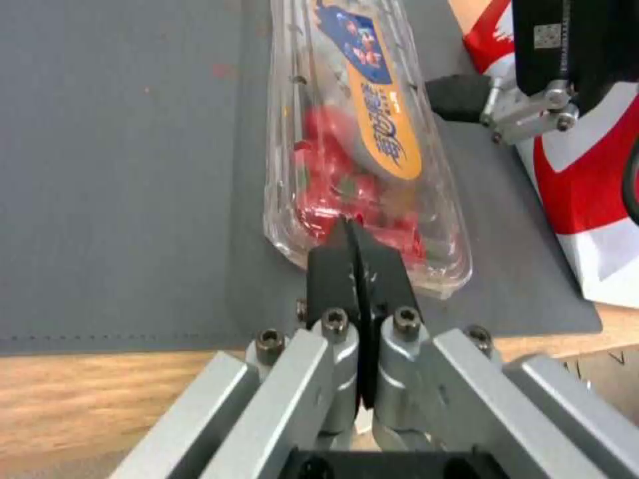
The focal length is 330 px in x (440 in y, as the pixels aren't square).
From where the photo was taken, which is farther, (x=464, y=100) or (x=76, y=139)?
(x=464, y=100)

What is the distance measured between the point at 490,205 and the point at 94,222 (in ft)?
0.916

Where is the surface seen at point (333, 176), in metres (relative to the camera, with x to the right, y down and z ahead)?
(0.007, -0.024, 0.161)

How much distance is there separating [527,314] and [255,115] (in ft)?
0.721

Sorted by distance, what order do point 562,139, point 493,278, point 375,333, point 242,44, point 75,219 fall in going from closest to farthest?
point 375,333
point 75,219
point 242,44
point 493,278
point 562,139

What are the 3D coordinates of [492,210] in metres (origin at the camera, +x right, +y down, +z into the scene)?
(0.148, -0.020, 0.275)

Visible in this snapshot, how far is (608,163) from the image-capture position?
10.28 inches

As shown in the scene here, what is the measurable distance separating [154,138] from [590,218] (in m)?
0.336

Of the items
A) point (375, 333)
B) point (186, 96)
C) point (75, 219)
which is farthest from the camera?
point (186, 96)

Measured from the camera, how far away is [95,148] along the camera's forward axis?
0.430 ft

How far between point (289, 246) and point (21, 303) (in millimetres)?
95

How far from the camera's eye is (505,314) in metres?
0.225

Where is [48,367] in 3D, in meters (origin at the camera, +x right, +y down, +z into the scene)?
(-0.082, 0.029, 0.098)

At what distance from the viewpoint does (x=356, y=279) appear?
0.118 meters

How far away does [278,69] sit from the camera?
195 mm

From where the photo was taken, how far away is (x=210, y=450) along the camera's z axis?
0.225 feet

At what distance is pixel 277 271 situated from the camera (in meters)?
0.151

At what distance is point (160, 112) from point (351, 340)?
0.124 m

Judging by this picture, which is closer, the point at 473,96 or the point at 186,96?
the point at 186,96

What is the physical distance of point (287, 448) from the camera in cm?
6.5

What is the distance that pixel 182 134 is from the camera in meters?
0.154

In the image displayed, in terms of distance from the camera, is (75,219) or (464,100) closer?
(75,219)

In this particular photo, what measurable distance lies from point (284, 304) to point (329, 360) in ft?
0.211
